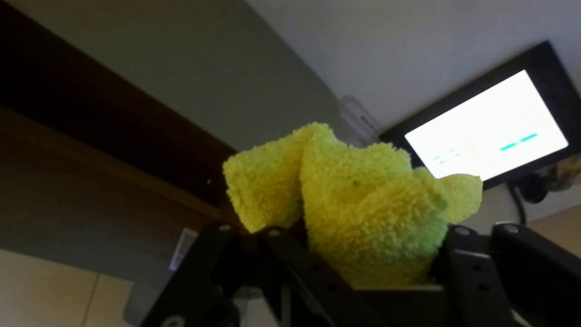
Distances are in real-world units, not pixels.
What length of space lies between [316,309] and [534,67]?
640mm

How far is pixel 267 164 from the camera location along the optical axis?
0.142 meters

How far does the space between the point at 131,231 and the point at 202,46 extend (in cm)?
33.3

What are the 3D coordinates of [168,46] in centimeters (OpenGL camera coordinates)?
(-10.0, 9.7, -27.1)

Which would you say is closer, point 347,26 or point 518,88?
point 347,26

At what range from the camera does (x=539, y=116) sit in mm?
593

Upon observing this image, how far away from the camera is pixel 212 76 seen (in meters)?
0.302

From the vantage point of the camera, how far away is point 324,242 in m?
0.118

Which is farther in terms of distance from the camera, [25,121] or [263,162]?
[25,121]

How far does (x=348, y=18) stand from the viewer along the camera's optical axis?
0.480 m

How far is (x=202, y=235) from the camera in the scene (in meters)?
0.121

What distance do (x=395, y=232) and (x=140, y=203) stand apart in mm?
515

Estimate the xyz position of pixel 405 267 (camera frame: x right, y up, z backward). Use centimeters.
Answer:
(4.0, -3.6, -11.7)

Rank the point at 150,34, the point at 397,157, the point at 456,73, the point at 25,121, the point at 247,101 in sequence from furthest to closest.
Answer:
the point at 456,73, the point at 25,121, the point at 247,101, the point at 150,34, the point at 397,157

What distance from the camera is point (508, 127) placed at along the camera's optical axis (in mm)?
616

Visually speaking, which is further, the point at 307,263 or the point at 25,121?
the point at 25,121

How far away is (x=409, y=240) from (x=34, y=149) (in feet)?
1.739

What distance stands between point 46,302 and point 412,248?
160.4cm

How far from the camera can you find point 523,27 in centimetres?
50.6

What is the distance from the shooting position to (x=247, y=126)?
307 mm

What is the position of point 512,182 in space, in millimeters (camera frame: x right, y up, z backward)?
(518, -41, -784)

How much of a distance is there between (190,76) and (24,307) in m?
1.449

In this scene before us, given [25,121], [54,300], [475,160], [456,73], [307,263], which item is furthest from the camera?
[54,300]
